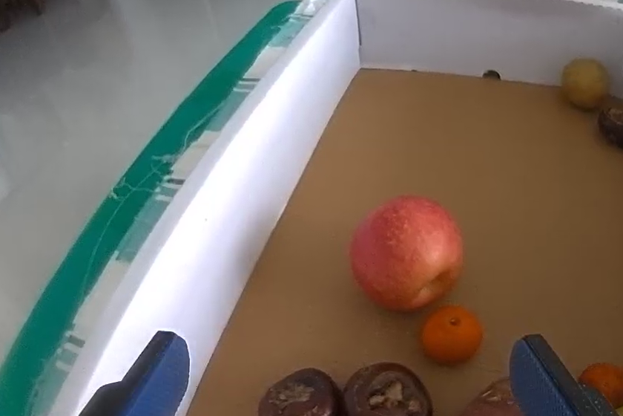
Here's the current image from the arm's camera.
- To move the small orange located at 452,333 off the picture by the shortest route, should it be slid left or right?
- right
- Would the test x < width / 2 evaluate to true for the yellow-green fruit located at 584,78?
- no
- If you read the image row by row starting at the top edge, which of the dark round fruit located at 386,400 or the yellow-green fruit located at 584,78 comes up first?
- the yellow-green fruit
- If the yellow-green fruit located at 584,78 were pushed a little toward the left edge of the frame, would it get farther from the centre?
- no
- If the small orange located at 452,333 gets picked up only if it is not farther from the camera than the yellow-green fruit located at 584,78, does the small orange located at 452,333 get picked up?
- yes
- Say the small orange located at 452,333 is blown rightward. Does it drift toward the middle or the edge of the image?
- the edge
